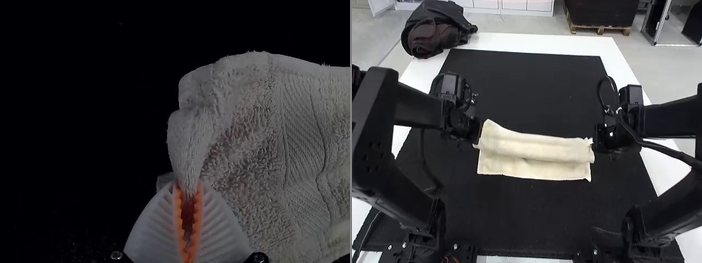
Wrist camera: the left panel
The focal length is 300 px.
> Say the depth of the towel at (251, 132). Use inches.
Maybe 6.1 inches.
> How far is point (294, 74) from me, looking through this camera? Use inches.
6.3 inches.
> Estimate depth: point (238, 97). Use inches.
Approximately 5.9 inches.
> What's the depth of point (235, 120) in this frame? Use inches.
About 6.0 inches from the camera.
> I'd like the distance from the camera to point (282, 154). Use inches.
Estimated at 6.3 inches.
